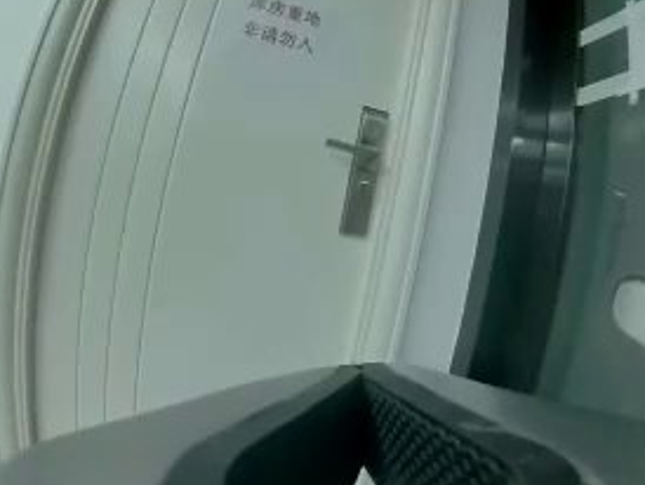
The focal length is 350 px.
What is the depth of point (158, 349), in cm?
79.0
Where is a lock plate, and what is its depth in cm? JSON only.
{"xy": [358, 170], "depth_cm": 90.3}
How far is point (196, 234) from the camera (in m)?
0.815
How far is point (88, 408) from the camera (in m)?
0.737
